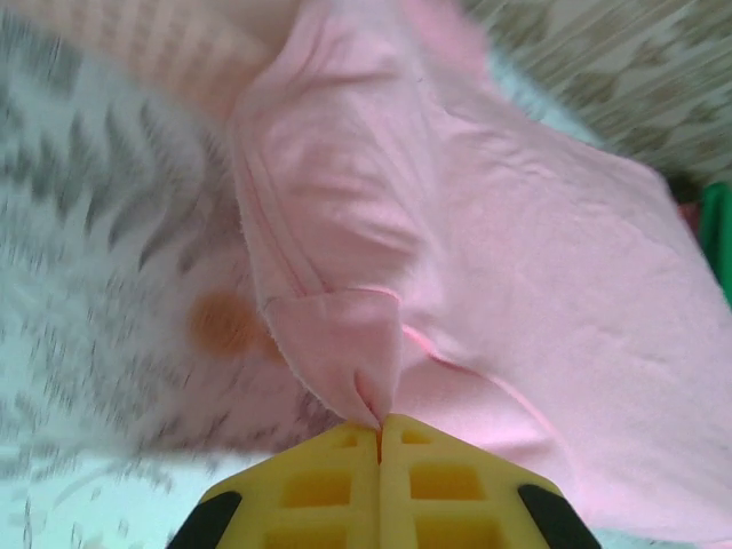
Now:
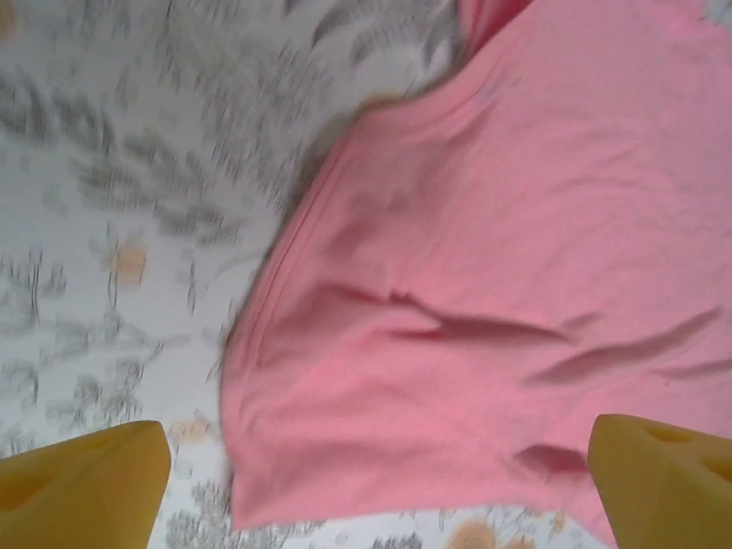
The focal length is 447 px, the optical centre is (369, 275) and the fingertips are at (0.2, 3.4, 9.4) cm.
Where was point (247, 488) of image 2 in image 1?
out of view
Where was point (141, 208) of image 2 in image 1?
out of view
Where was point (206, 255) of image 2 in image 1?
[42, 489]
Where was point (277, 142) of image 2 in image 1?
[111, 361]
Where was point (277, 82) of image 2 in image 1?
[107, 308]
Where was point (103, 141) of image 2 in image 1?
out of view
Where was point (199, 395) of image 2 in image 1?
out of view
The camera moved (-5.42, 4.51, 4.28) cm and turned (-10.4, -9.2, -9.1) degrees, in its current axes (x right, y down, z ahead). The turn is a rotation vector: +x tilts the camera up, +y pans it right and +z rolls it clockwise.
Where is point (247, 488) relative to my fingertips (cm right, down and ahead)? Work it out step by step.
In image 1: out of view, so can't triangulate
Depth by eye ≈ 20.5 cm
Right of the camera ≈ -5.7 cm
Down from the camera ≈ 9.9 cm
Offset = (right, down, depth) - fingertips = (-5.7, 9.9, 20.5) - (0.2, 3.4, 9.4) = (-5.9, 6.5, 11.1) cm
Would closing now pinch that exact spot? no
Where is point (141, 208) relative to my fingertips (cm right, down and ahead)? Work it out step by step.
In image 1: out of view, so can't triangulate
Depth by eye ≈ 18.4 cm
Right of the camera = (x - centre x) * depth / focal length = (141 - 369) * 18.4 / 447 = -9.4 cm
Down from the camera = (y - centre y) * depth / focal length = (208 - 275) * 18.4 / 447 = -2.8 cm
Offset = (right, down, depth) - fingertips = (-9.4, -2.8, 18.4) - (0.2, 3.4, 9.4) = (-9.6, -6.2, 9.0) cm
Would closing now pinch that exact spot? no
